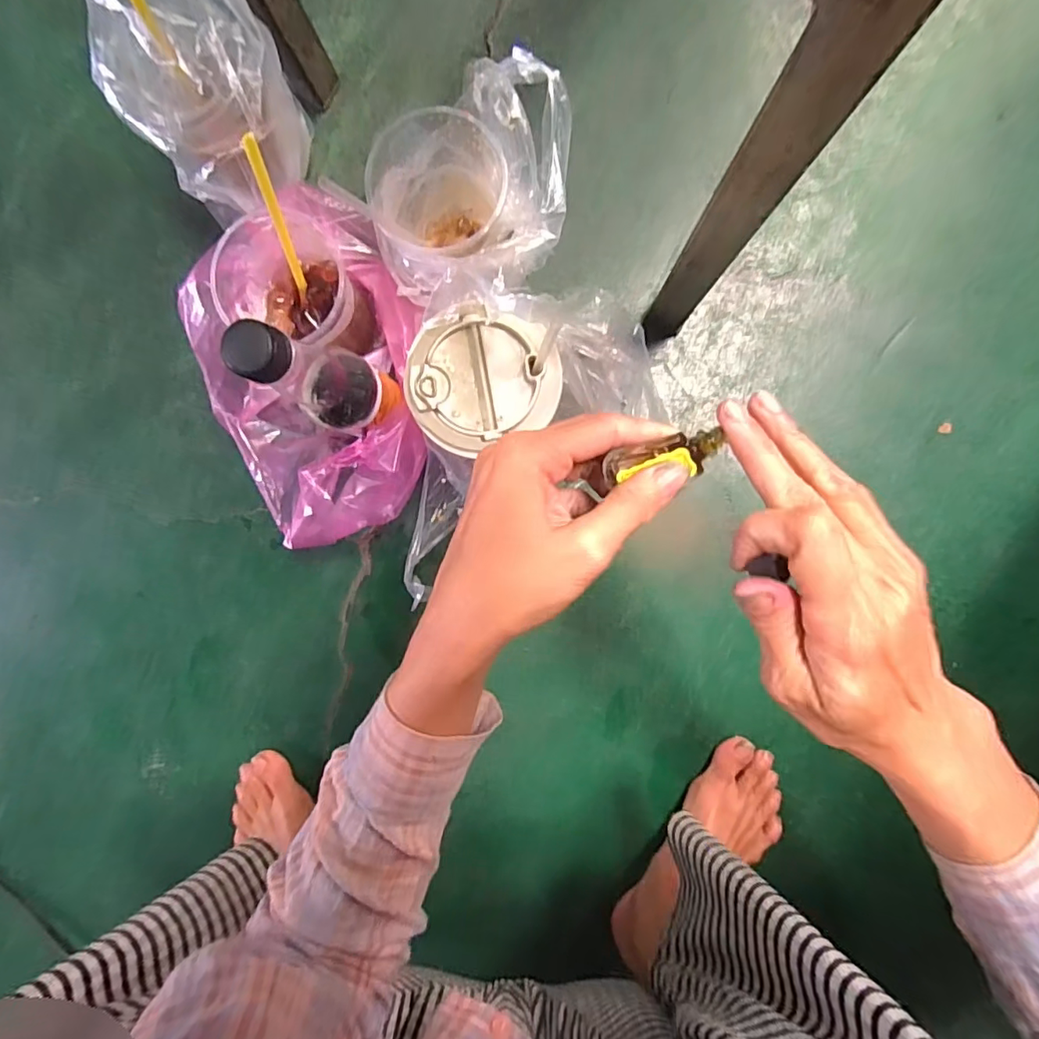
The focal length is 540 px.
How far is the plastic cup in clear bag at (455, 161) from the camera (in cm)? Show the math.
Edge pixels: (515, 46), (515, 287)
Physical span: about 17.4 cm
Span in pixels = 287 - 46 = 241 px
Depth = focal length * physical span / span in pixels = 540 * 17.4 / 241 = 39.0 cm
